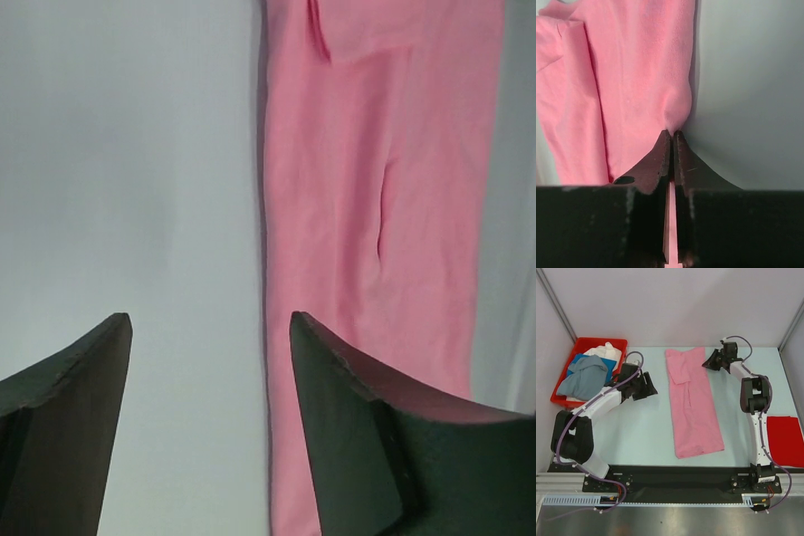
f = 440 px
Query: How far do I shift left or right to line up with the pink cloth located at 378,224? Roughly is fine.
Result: Best guess: 5 inches to the right.
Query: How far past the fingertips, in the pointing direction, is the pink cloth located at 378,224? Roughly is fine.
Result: Close to 5 inches.
